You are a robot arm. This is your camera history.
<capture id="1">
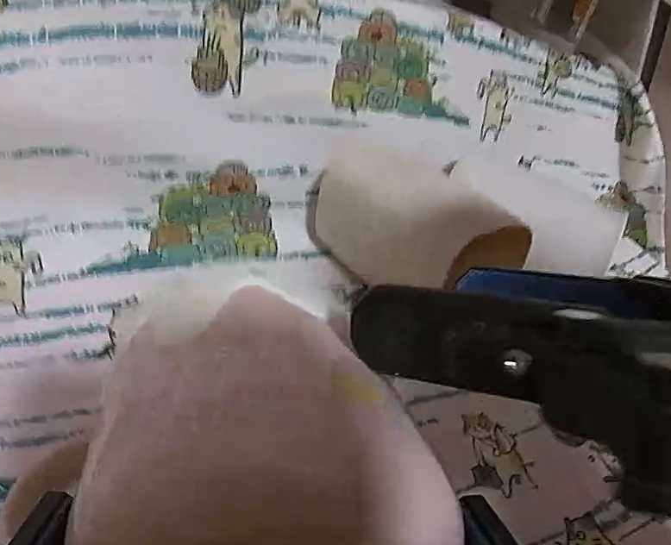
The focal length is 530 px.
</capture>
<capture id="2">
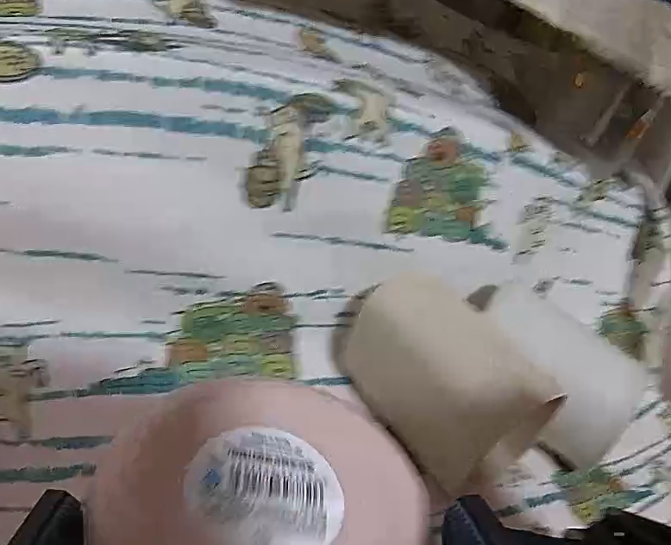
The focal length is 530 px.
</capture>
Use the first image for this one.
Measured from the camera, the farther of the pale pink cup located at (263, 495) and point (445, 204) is point (445, 204).
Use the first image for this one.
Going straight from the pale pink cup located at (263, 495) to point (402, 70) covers 0.283 m.
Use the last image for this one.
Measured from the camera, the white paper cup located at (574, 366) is 0.283 m away.
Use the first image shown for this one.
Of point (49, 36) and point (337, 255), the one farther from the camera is point (337, 255).
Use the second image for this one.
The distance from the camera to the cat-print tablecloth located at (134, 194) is 0.201 m.
